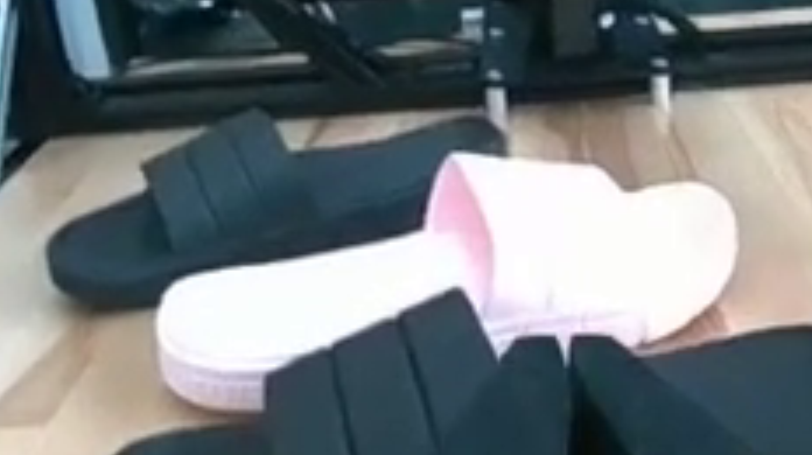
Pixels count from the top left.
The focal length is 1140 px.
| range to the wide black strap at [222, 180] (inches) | 21.4 |
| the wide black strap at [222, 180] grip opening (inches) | 2.7 |
